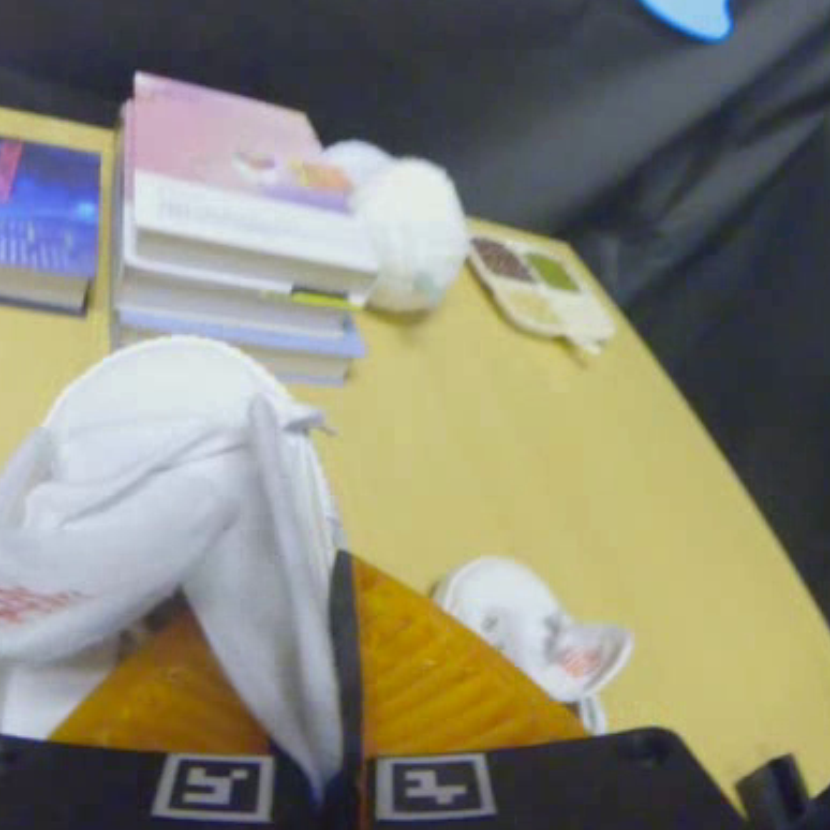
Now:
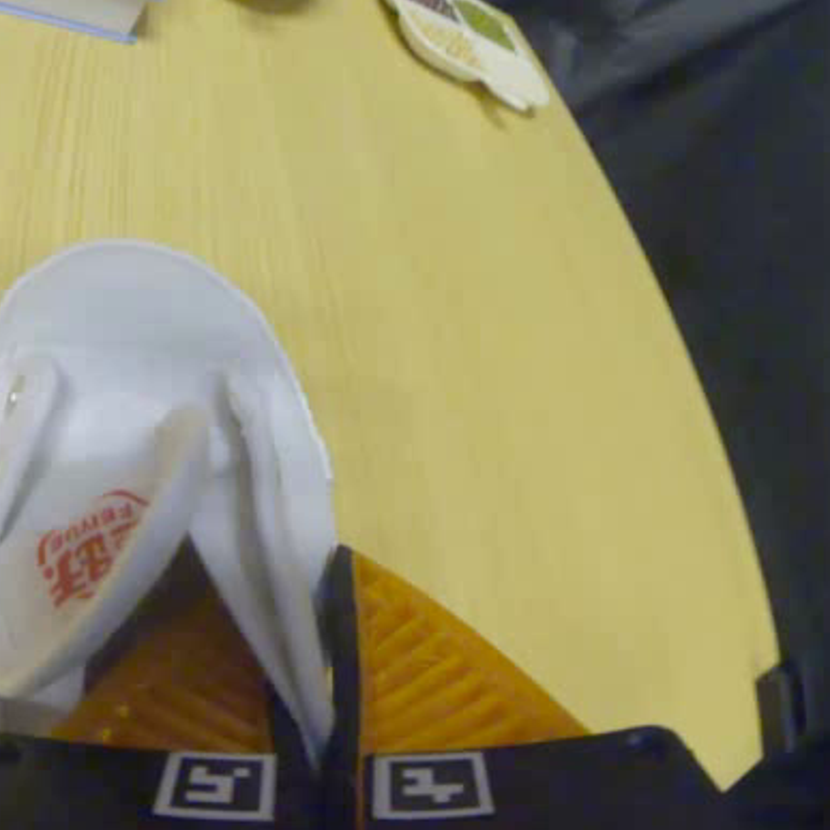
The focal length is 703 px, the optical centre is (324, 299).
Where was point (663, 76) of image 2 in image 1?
[696, 251]
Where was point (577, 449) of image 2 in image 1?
[686, 591]
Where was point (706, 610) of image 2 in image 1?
[795, 676]
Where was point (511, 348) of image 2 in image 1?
[631, 537]
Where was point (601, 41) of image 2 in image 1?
[641, 241]
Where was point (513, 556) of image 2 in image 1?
[658, 663]
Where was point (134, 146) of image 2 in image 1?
[379, 460]
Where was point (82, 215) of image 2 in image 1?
[372, 515]
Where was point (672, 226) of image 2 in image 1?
[732, 377]
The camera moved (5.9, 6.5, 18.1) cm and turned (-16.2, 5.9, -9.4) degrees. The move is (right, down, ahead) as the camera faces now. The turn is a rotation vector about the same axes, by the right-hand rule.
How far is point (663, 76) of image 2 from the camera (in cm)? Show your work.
Same point in image 1: (696, 251)
Lens distortion: too large to triangulate
Depth by eye ≈ 82.3 cm
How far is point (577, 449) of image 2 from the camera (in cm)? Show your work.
Same point in image 1: (686, 591)
Lens distortion: too large to triangulate
Depth by eye ≈ 31.6 cm
